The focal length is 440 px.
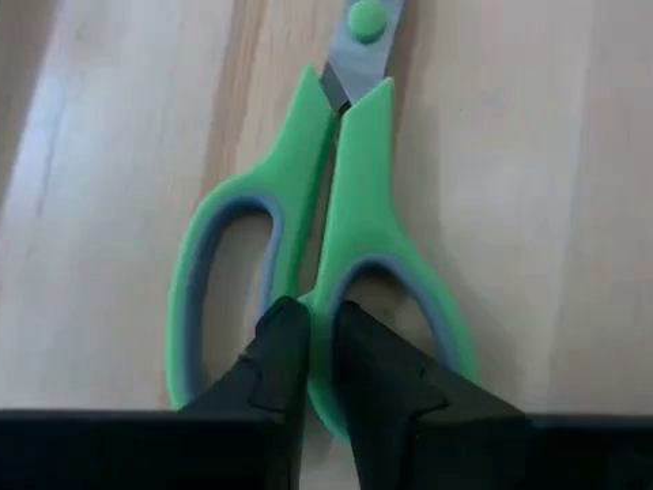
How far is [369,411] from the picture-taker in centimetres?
7.6

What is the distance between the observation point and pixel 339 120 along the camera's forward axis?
100mm

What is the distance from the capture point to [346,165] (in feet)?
0.315

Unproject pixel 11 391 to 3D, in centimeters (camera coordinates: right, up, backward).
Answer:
(-8.4, -3.9, -11.0)

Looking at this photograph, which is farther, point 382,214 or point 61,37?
point 61,37

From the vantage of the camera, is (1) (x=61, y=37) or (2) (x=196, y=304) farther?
(1) (x=61, y=37)

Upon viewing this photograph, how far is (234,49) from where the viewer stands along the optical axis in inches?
4.44

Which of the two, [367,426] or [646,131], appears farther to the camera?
[646,131]

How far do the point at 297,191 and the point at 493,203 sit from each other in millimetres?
44

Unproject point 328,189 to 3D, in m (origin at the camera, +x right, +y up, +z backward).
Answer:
(0.000, 0.013, -0.101)

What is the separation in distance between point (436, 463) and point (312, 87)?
79 millimetres

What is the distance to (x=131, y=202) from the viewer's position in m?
0.112

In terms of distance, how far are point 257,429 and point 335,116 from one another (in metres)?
0.079

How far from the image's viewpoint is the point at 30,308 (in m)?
0.112

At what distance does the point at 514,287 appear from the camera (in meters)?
0.100

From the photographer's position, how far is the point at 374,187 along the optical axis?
0.095m

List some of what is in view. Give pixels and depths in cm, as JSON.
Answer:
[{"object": "green-handled scissors", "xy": [361, 198], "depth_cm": 9.5}]

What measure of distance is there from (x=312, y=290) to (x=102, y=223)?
0.060m
